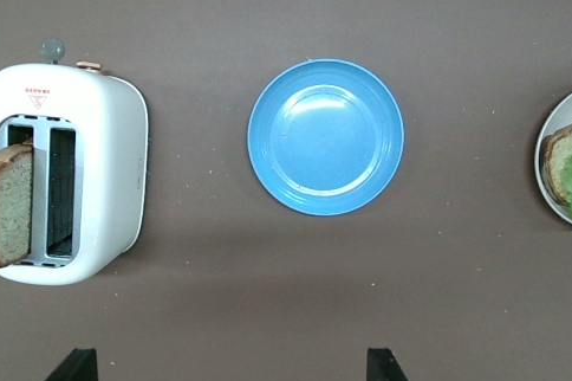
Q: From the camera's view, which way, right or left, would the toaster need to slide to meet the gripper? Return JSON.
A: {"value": "right"}
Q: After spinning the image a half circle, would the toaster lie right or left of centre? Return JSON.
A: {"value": "right"}
